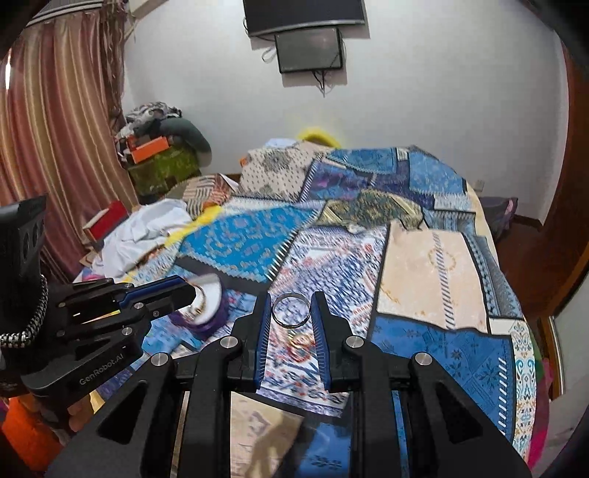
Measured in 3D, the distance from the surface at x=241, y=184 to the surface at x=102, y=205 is 149.1 centimeters.
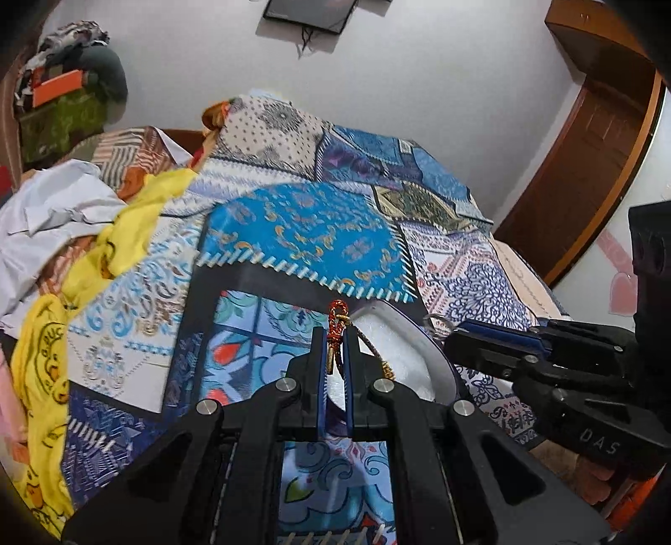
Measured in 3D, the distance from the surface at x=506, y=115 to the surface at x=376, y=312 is 199.9 centimeters.
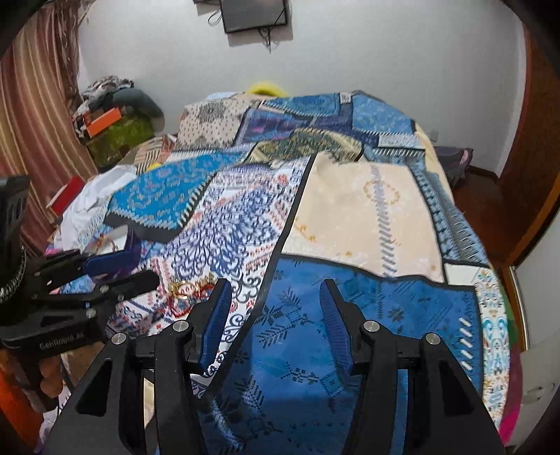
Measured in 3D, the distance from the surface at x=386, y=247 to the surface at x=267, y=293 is 12.7 centimeters.
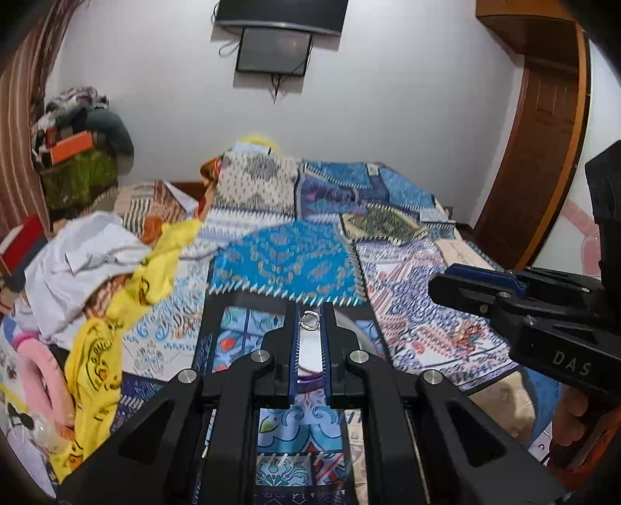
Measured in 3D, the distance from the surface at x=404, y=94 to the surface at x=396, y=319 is 159.8 centimeters.
